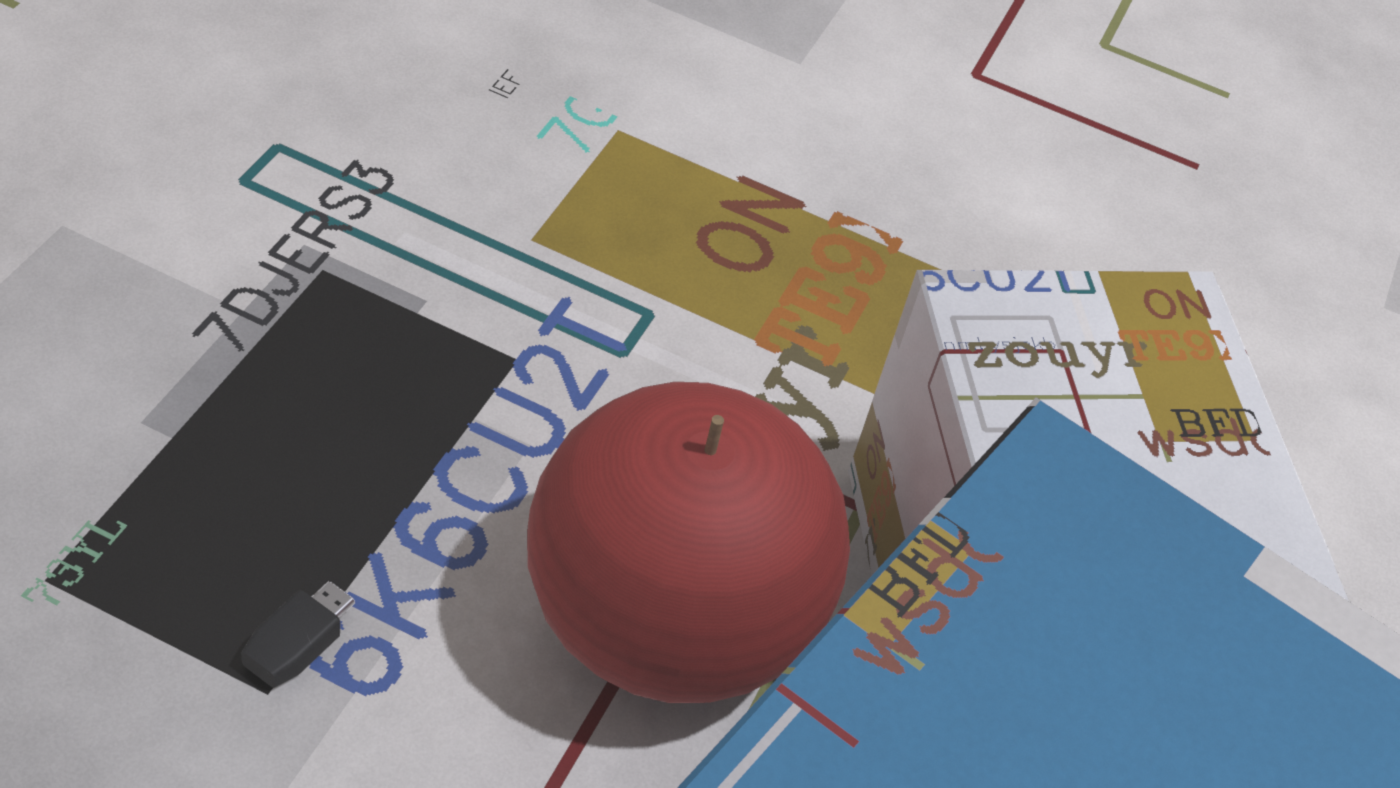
> What's the distance to the plug at (296, 634) from the camera position (centimetres)? A rough figure will do. Write numbers in words.
Forty centimetres.
> The point at (578, 624) and the plug at (296, 634): distance (centimetres)? A rough figure will do. Write numbers in words.
Seven centimetres.
> Please determine whether the point at (680, 501) is closer to the camera than the point at (1020, 766). Write 1 for yes and 0 for no.
0
